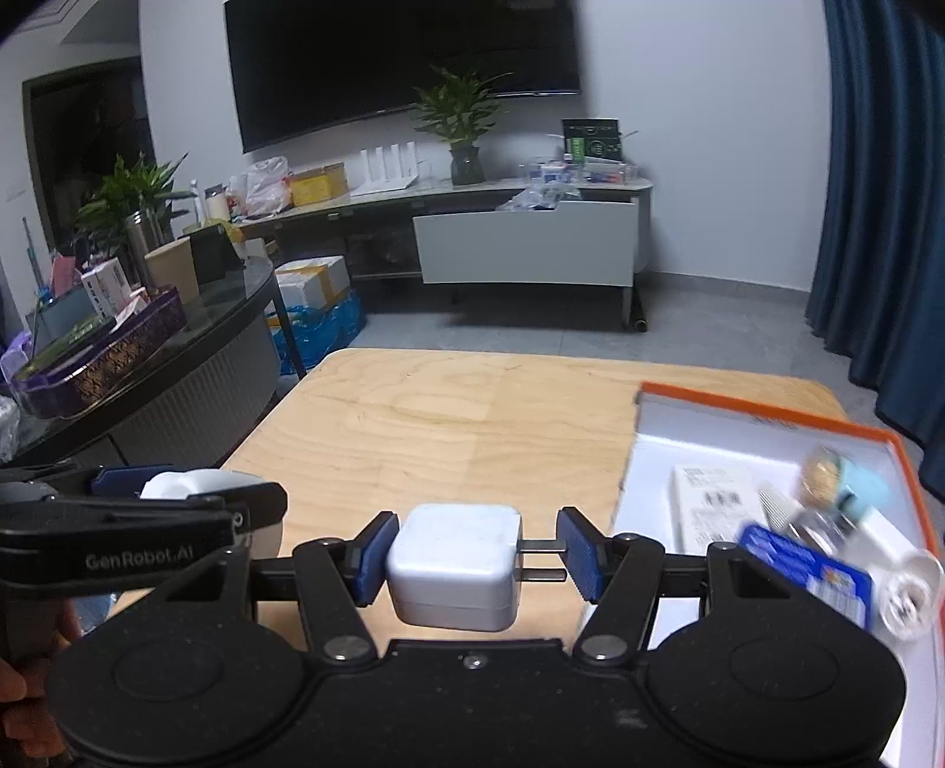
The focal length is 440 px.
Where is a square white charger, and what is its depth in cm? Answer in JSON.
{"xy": [453, 565], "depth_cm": 10.7}
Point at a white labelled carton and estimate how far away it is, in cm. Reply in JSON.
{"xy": [715, 503], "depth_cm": 23.6}
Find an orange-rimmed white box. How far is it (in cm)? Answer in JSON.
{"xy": [768, 426], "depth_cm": 27.4}
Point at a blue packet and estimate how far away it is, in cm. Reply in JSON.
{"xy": [810, 573], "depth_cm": 15.4}
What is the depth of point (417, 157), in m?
1.405
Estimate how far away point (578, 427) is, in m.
0.353
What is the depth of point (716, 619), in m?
0.058
